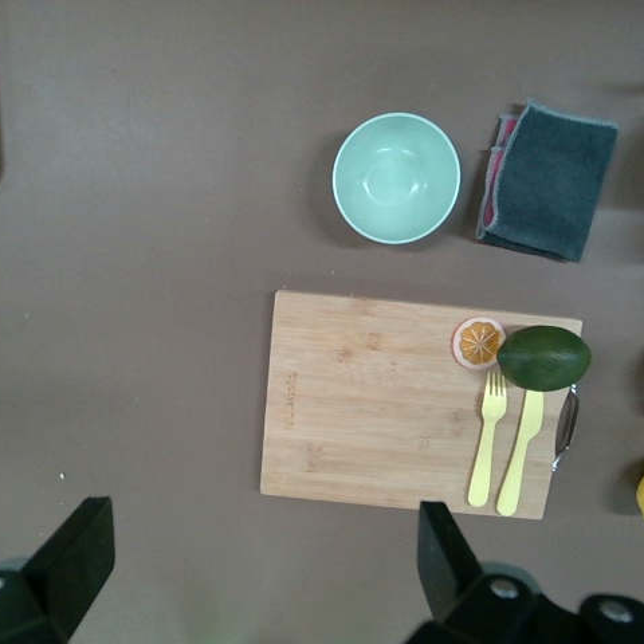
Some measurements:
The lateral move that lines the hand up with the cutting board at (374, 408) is 91 millimetres right.
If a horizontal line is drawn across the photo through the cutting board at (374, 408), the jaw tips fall below it.
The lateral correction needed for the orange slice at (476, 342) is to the right.
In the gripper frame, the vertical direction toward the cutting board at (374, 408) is down.
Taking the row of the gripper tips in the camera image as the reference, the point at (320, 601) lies below it.
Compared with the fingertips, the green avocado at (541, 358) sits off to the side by 241 millimetres right.
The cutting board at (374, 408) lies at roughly 571 millimetres from the camera.
